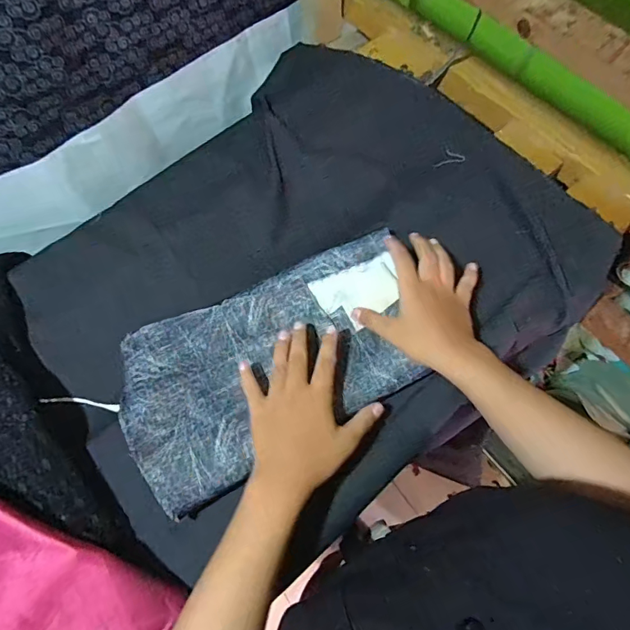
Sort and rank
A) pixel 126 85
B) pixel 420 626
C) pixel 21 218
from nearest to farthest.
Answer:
pixel 420 626
pixel 126 85
pixel 21 218

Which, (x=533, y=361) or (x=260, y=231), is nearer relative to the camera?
(x=533, y=361)

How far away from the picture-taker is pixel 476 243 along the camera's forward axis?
0.51m

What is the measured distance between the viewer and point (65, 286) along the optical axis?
1.678 feet

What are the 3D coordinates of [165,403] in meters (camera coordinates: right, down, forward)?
(-0.148, 0.088, 0.444)

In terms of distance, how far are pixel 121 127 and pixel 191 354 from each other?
452 mm

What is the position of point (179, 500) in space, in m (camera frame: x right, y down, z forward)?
(-0.121, 0.167, 0.403)

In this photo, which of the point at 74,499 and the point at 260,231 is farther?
the point at 260,231

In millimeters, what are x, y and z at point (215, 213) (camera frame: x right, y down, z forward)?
(-126, -128, 566)

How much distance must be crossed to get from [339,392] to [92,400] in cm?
28.1

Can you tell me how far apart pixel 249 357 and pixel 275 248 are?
0.540 feet

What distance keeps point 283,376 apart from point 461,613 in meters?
0.24

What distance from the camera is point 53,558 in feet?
1.24

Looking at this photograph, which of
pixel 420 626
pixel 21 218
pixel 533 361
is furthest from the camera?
pixel 21 218

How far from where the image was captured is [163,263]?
21.27 inches

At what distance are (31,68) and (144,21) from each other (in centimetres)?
16.3

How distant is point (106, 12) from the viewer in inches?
22.74

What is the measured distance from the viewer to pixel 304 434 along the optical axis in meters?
0.39

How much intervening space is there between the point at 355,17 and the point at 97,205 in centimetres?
51.8

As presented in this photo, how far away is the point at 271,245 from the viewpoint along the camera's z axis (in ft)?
1.86

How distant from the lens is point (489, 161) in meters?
0.56

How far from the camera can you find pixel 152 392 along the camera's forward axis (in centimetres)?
45.0

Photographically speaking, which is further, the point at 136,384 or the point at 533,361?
the point at 533,361
